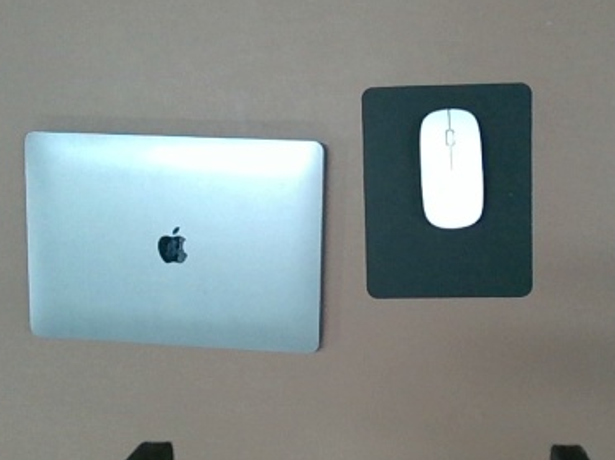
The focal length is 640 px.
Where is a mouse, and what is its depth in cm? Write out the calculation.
Location: (449, 168)
Opposite edges: (452, 109), (452, 229)
Apparent span = 229 - 109 = 120 px
True span ≈ 11.4 cm
Distance = focal length * true span / apparent span = 640 * 11.4 / 120 = 60.8 cm
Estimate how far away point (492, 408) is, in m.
0.647
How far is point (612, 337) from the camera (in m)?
0.633
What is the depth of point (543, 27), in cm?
60.6
